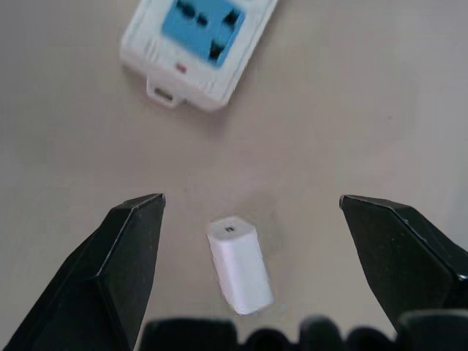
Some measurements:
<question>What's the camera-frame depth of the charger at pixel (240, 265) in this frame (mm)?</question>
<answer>172</answer>
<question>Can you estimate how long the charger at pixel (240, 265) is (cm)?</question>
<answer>6.2</answer>
